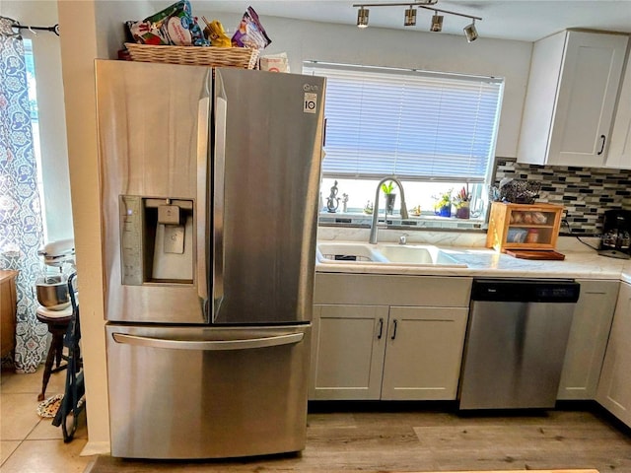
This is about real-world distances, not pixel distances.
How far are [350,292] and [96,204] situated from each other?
126 cm

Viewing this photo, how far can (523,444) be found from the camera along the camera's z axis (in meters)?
2.14

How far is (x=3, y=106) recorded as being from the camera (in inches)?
88.2

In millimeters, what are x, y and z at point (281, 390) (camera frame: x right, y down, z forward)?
(-154, 698, 1820)

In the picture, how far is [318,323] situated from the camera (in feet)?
7.07

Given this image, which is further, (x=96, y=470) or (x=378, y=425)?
(x=378, y=425)

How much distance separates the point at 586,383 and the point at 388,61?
228 cm

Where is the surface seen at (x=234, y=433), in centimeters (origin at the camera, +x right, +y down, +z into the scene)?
(-37, 89, 183)

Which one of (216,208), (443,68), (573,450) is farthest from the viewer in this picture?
(443,68)

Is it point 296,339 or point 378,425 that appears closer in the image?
point 296,339

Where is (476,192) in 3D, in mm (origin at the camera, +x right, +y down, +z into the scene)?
(1151, -313, 2875)

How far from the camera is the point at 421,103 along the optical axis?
2.66 m

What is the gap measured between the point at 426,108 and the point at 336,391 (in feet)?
6.14

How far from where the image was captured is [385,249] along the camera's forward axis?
2621 millimetres

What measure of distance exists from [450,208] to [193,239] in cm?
188

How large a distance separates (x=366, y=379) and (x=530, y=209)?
1.50 m

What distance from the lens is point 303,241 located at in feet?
5.50

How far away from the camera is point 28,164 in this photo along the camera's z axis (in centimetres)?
234

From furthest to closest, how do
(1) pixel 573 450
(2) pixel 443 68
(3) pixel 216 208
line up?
(2) pixel 443 68 > (1) pixel 573 450 > (3) pixel 216 208

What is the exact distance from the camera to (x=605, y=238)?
9.08 feet

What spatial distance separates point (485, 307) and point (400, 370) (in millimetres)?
573

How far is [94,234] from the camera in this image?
1.68 m
